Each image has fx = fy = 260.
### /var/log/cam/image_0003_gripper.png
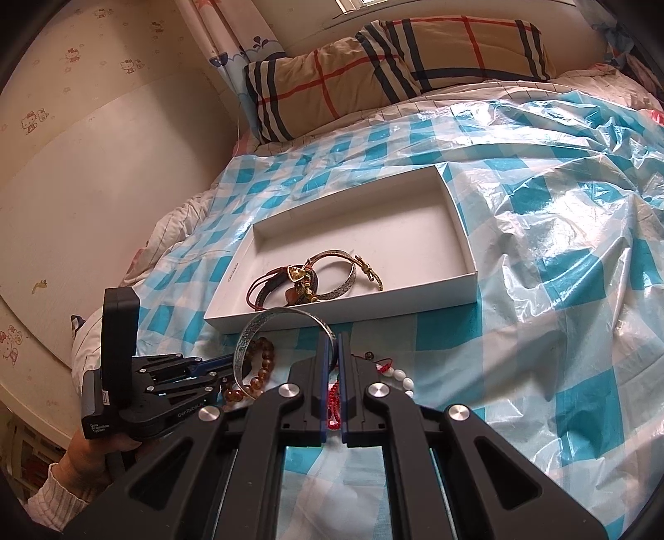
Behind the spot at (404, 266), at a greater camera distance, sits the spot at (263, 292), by 2.2 inches.
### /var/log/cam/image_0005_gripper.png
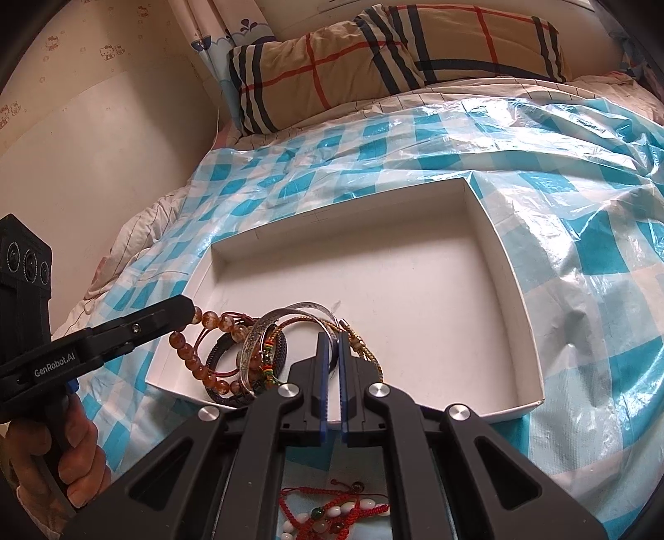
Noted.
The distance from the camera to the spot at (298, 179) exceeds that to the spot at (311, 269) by 6.8 inches.
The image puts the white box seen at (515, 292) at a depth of 4.4 inches.
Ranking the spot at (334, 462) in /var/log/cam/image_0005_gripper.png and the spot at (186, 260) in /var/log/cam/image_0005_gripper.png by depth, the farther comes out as the spot at (186, 260) in /var/log/cam/image_0005_gripper.png.
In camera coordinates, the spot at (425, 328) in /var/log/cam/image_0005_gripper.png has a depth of 6.2 inches.
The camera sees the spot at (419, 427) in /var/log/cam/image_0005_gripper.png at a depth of 2.4 inches.
